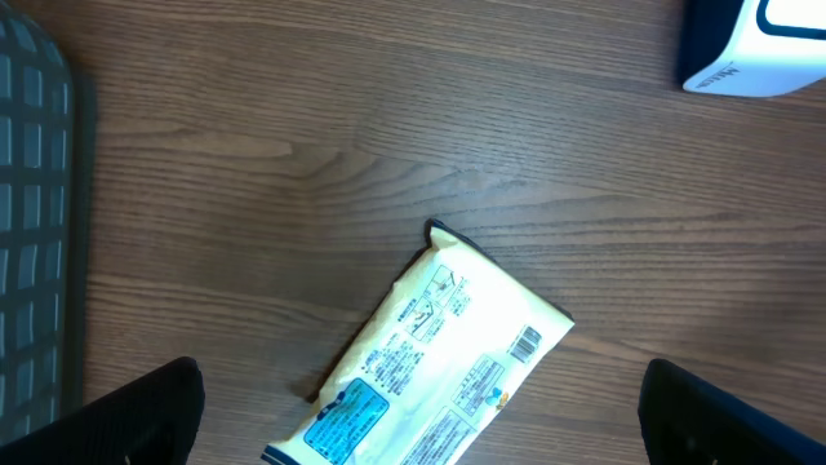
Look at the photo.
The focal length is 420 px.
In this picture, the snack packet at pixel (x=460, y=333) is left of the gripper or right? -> Right!
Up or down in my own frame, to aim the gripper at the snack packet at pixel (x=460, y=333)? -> It's down.
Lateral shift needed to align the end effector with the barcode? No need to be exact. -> Close to 8 cm to the right.
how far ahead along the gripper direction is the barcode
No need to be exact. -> That'd be 17 cm.
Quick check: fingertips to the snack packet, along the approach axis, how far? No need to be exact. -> About 18 cm.
